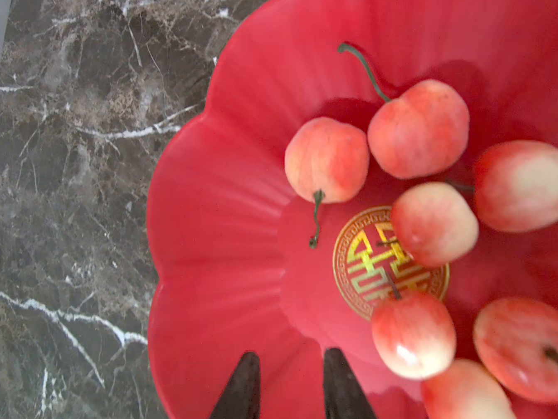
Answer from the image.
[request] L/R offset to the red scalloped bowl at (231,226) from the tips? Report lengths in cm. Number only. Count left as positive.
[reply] +3.8
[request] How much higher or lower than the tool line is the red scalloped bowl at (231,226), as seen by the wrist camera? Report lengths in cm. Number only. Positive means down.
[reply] -0.1
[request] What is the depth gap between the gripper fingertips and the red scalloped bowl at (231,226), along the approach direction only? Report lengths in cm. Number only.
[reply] 8.5
